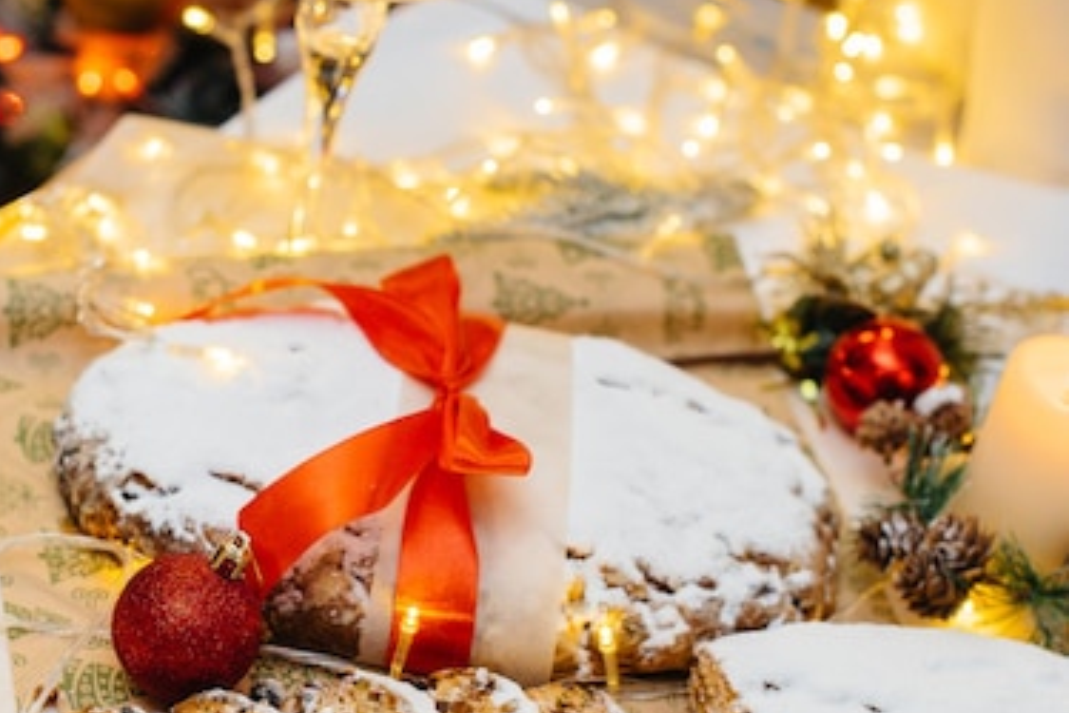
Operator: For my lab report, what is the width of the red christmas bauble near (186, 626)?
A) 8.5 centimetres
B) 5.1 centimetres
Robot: B
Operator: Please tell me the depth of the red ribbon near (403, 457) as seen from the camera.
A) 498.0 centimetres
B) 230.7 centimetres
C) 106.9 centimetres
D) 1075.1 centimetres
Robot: C
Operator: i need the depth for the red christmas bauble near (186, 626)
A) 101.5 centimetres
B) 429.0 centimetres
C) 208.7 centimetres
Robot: A
